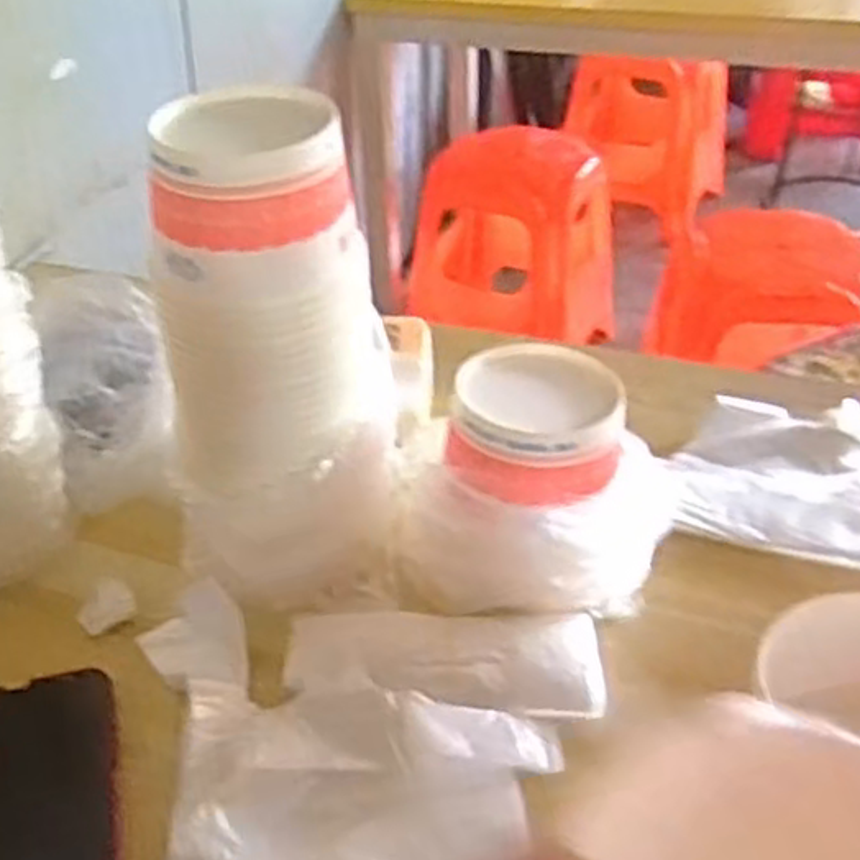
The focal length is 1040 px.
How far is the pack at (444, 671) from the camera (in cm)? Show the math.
Edge pixels: (285, 663), (602, 667)
Physical span: about 18.1 cm
Span in the image = sqrt((602 - 285)^2 + (667 - 663)^2) = 317 px
Depth = focal length * physical span / span in the image = 1040 * 18.1 / 317 = 59.4 cm
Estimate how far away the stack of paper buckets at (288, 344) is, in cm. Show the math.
Edge pixels: (242, 89), (308, 603)
Physical span: about 29.0 cm
Span in the image = sqrt((308 - 242)^2 + (603 - 89)^2) = 518 px
Depth = focal length * physical span / span in the image = 1040 * 29.0 / 518 = 58.2 cm
